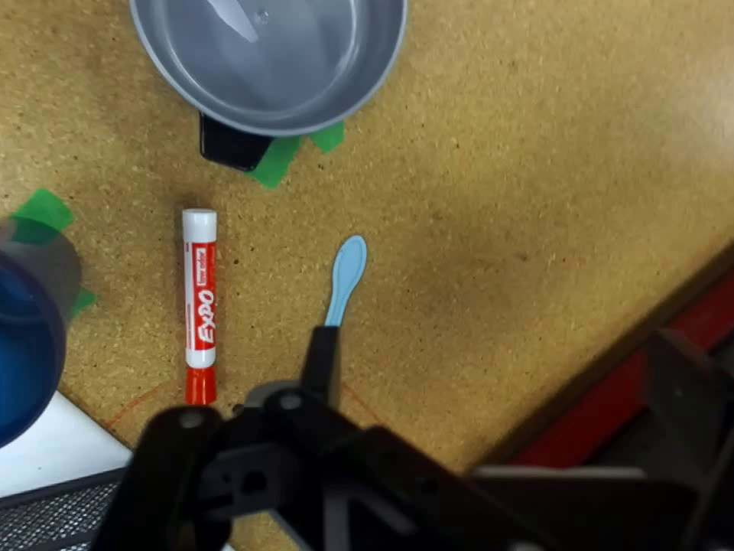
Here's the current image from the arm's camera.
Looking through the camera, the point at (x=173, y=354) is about 34.2 cm away.
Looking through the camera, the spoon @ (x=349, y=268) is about 35.6 cm away.
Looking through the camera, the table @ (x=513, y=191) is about 37.3 cm away.
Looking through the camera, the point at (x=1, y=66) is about 28.3 cm away.
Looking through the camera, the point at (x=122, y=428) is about 34.5 cm away.
